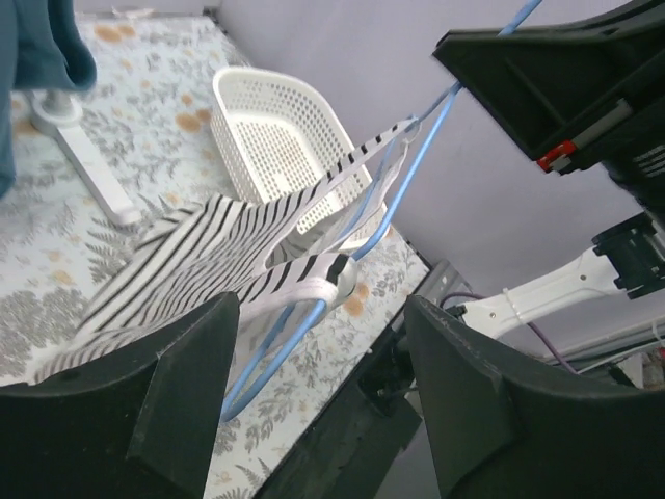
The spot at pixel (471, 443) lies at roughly 8.4 cm from the camera.
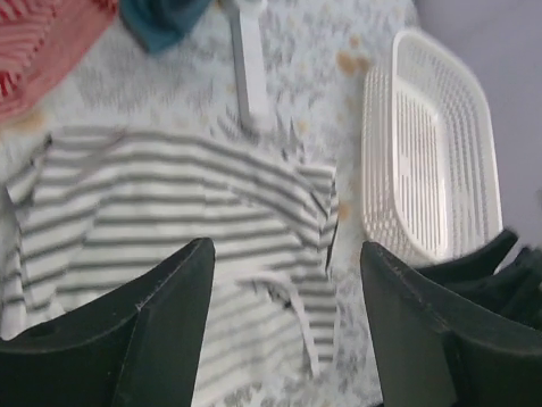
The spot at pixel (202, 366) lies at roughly 42.6 cm from the camera.
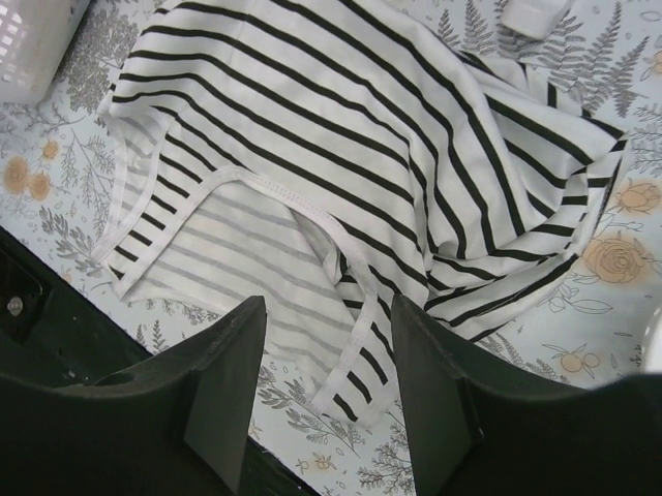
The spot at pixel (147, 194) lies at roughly 35.2 cm from the camera.
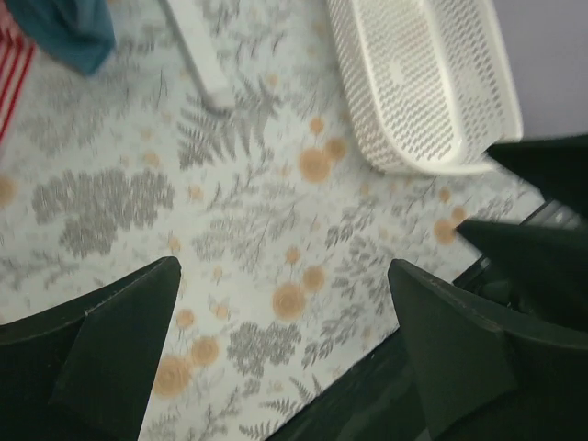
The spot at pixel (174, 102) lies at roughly 40.6 cm from the camera.
